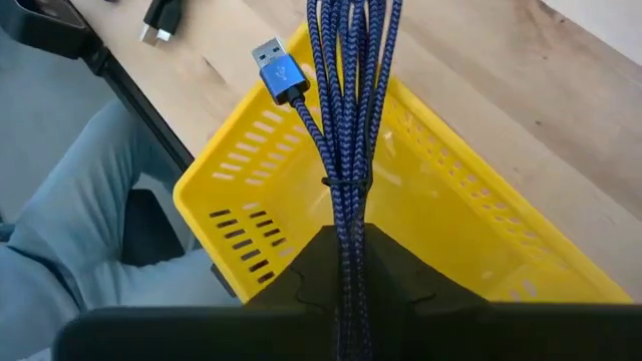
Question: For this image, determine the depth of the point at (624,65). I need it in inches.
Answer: The point at (624,65) sits about 5.4 in away.

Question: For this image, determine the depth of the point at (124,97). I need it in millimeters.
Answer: 265 mm.

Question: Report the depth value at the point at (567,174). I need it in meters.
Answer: Roughly 0.146 m from the viewpoint.

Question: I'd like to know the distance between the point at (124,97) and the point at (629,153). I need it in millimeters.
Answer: roughly 323 mm

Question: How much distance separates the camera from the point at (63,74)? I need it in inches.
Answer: Depth: 62.3 in.

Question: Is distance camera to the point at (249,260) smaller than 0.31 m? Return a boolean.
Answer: true

